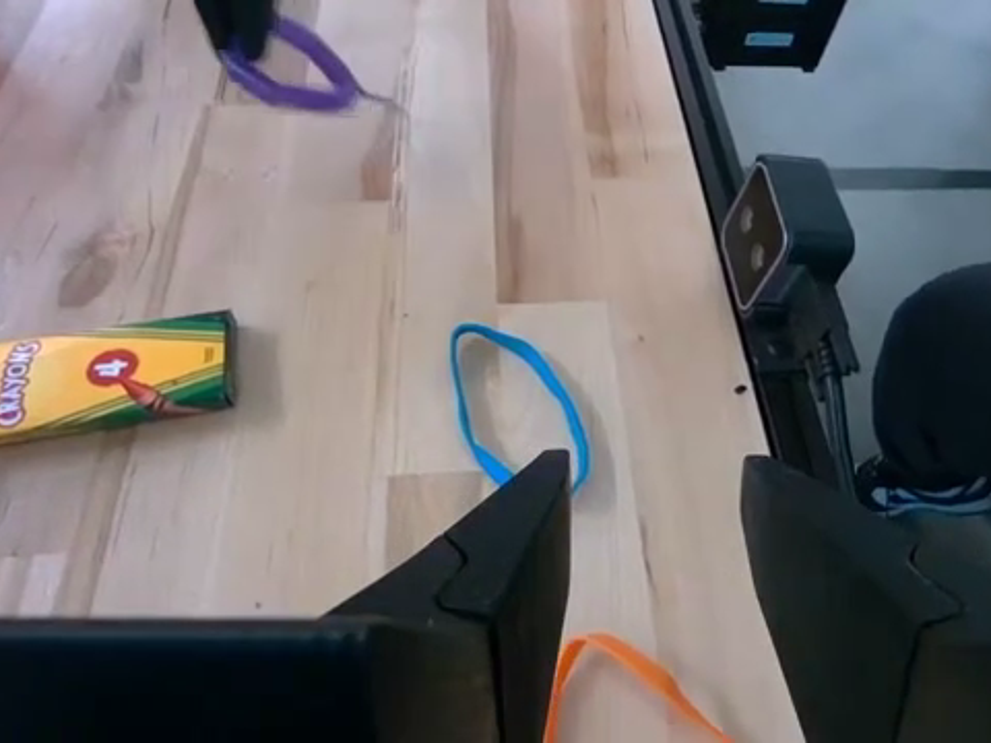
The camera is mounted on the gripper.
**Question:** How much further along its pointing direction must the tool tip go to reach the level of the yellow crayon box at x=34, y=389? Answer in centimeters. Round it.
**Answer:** 10 cm.

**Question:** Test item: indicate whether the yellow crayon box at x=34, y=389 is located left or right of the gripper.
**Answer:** Left.

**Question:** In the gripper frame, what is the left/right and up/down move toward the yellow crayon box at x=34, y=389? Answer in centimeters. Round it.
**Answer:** Left: 19 cm, then down: 2 cm.

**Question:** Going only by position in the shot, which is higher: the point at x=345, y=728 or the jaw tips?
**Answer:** The jaw tips.

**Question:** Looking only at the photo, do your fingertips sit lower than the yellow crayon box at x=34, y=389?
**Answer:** Yes.

